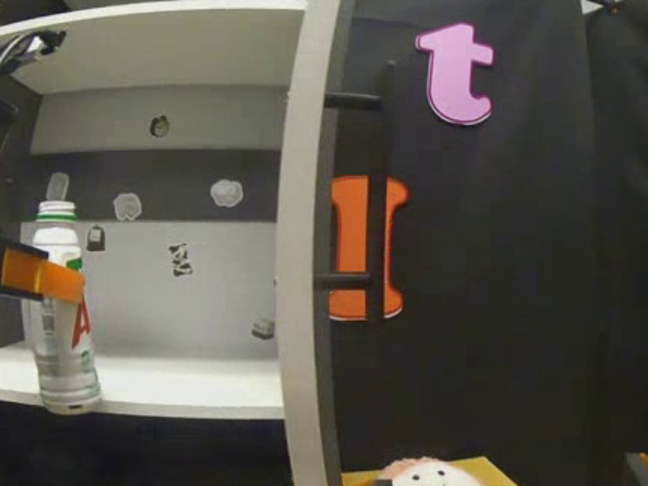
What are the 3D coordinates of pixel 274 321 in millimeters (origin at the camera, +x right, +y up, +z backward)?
(-82, -136, -753)

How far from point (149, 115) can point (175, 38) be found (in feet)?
0.721

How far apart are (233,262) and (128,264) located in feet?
0.588

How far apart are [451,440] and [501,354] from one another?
0.817 feet

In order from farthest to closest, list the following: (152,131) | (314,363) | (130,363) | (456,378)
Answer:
(456,378), (152,131), (130,363), (314,363)

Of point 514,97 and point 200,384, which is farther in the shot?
point 514,97

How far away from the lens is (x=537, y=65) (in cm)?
104.9

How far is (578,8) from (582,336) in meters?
1.056

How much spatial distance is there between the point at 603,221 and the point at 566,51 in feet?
1.756

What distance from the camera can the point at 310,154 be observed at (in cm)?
20.7

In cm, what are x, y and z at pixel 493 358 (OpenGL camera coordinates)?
(36.3, -29.0, -97.3)

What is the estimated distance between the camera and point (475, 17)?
1.054m

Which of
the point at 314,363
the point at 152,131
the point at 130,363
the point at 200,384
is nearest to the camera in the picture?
the point at 314,363

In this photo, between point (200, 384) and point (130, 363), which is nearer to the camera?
point (200, 384)

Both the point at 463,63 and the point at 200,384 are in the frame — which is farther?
the point at 463,63

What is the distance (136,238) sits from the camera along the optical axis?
2.435ft

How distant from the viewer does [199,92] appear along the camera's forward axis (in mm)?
759

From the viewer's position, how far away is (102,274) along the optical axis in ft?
2.409

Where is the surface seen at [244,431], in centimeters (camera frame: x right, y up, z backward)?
(-15.7, -35.1, -76.4)

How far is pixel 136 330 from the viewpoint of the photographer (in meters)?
0.734

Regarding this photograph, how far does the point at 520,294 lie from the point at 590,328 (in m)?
0.218

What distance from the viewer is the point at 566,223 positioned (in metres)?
1.010

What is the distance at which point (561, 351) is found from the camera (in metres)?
0.984
